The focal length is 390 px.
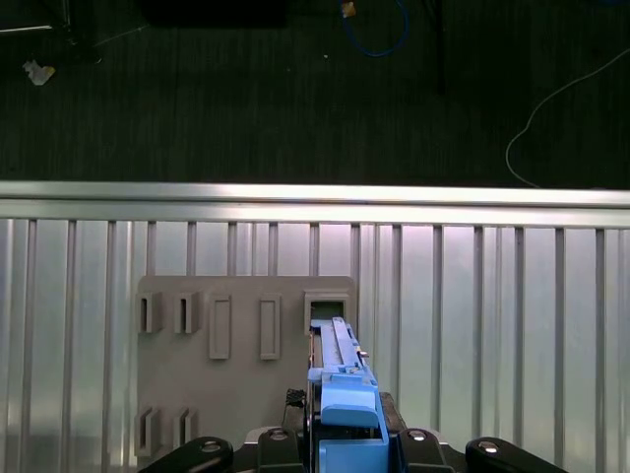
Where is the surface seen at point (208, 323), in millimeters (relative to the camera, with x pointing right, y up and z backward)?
(-101, -77, -366)

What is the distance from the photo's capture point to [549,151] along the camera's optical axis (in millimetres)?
1214

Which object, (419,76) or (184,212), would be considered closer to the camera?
(184,212)

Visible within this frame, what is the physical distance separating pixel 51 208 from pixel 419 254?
1.191ft

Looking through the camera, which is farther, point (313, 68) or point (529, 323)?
point (313, 68)

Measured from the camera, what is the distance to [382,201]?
1.243 ft

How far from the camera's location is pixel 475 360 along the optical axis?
0.375 meters

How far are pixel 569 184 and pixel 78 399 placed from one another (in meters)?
1.370

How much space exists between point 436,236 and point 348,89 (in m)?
0.953

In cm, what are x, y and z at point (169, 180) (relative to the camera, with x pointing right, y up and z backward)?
(-45.1, 18.8, -120.5)

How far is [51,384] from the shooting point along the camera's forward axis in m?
0.374

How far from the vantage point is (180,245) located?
37.6cm

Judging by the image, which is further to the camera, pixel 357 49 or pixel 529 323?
pixel 357 49

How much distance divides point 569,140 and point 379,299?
1181 millimetres

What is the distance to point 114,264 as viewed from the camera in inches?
14.83

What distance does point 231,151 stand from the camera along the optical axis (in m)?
1.206

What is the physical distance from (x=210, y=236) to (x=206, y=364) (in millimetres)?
121

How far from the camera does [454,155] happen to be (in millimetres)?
1210

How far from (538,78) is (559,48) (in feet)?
0.388

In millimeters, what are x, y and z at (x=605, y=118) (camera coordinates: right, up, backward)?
(921, 388, -1220)

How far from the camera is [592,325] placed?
375 mm
